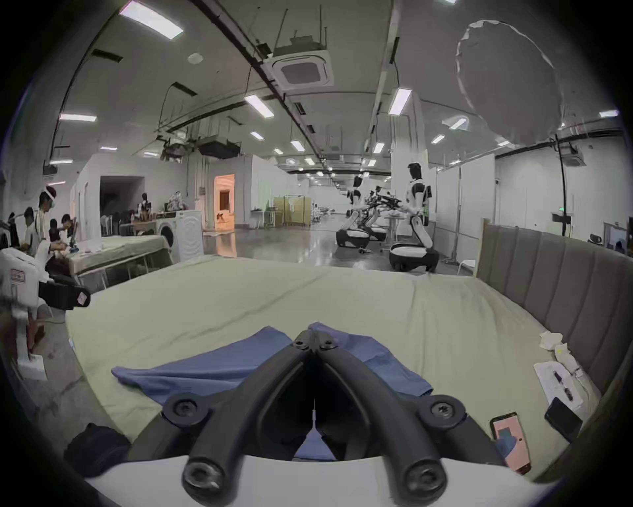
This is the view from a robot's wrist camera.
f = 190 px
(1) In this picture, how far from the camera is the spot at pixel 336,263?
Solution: roughly 2941 mm
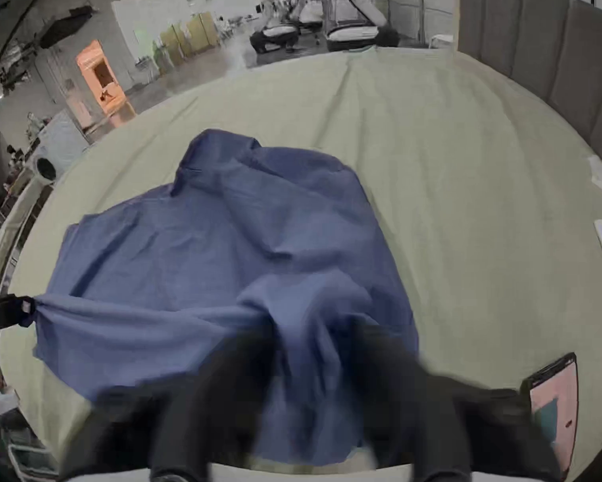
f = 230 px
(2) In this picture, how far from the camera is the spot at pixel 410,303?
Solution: roughly 167 mm
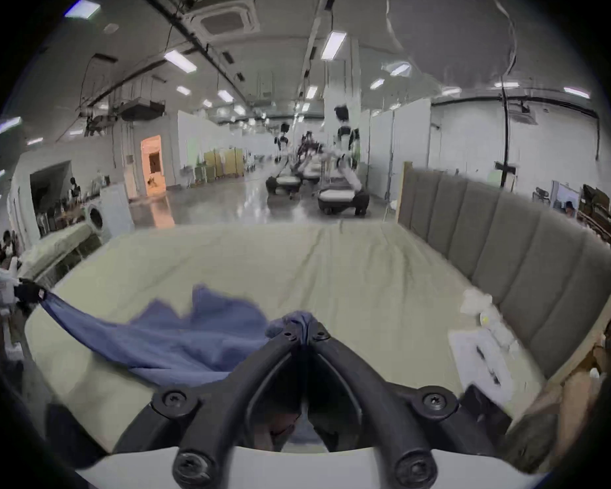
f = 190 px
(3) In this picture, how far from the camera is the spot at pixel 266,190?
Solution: roughly 4393 mm
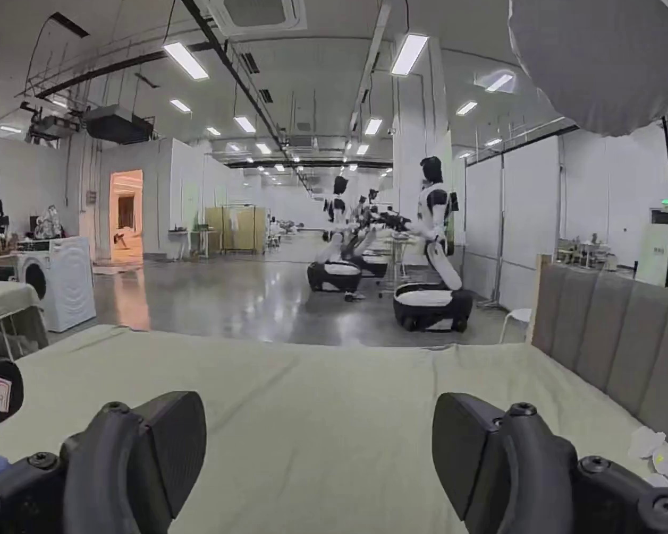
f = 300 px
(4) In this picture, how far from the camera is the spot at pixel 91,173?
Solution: roughly 5752 mm
